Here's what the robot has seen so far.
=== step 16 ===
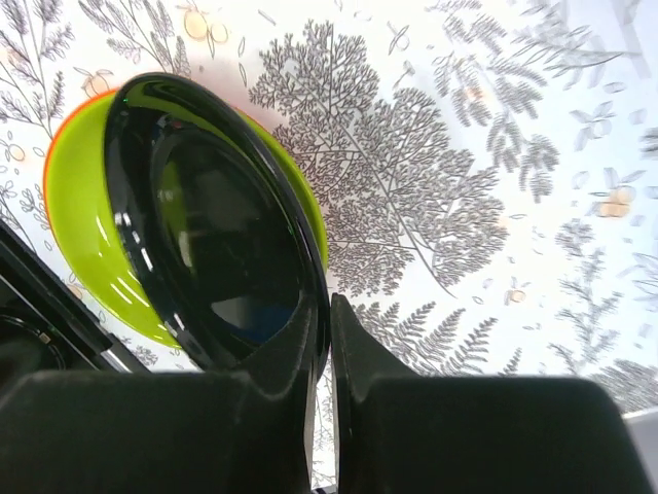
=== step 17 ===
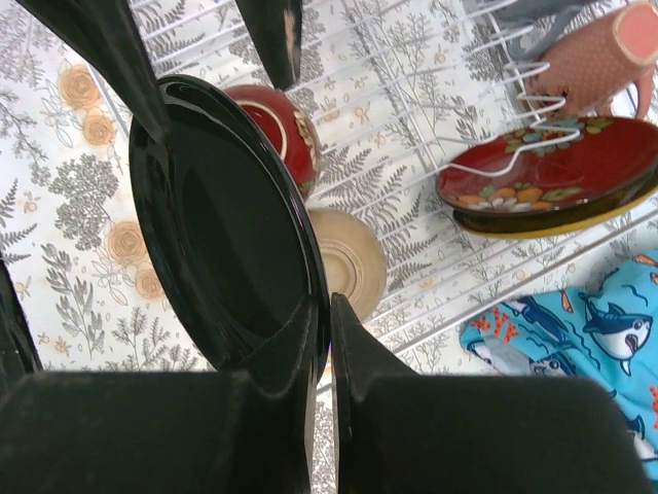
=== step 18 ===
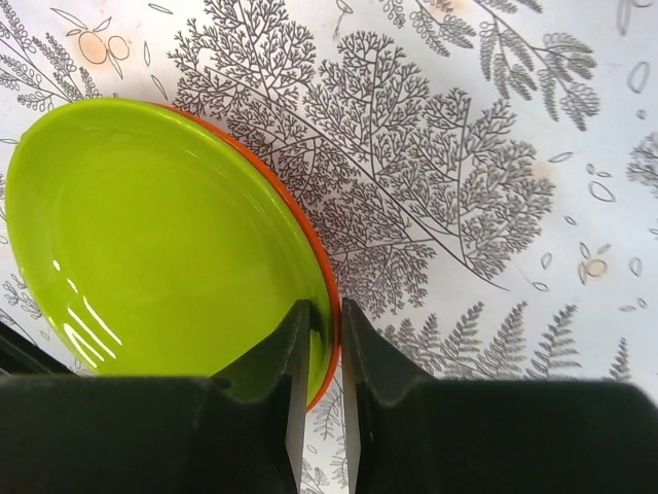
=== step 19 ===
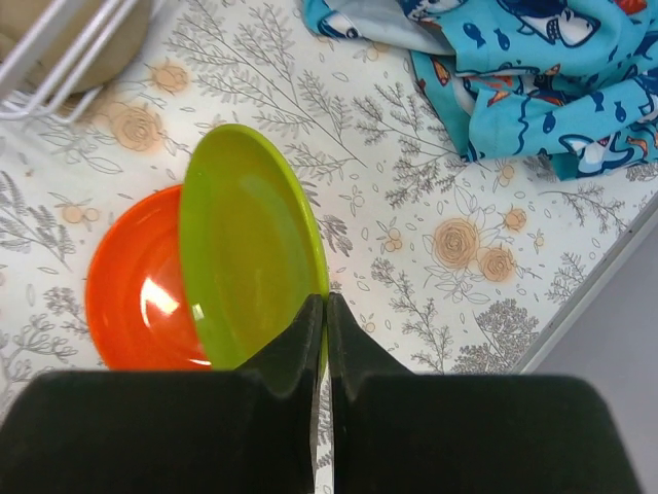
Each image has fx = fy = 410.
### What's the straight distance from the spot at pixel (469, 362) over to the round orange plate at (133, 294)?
25.6 cm

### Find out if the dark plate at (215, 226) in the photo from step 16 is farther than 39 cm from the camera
no

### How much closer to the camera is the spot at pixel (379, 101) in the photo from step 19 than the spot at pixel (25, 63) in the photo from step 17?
6.6 cm

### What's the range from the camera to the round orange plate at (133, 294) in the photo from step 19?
26.1 cm

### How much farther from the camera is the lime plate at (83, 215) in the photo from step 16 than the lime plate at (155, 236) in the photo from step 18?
4.9 cm

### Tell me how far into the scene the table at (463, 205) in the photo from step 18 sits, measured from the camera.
15.8 cm

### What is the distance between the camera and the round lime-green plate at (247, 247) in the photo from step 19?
20.5 cm

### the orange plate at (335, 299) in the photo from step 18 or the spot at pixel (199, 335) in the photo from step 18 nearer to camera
the orange plate at (335, 299) in the photo from step 18

